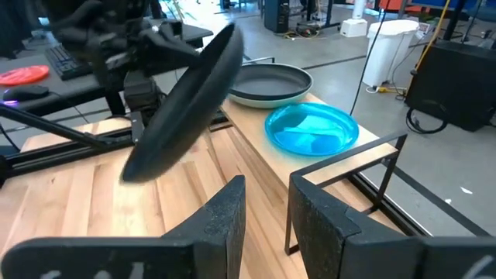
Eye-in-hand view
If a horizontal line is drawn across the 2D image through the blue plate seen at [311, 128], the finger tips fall below it.
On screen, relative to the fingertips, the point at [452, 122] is higher.
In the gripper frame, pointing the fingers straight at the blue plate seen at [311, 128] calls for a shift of 104 mm right and 78 mm down.
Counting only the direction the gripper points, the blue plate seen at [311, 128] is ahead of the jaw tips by 328 mm.
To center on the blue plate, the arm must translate right.
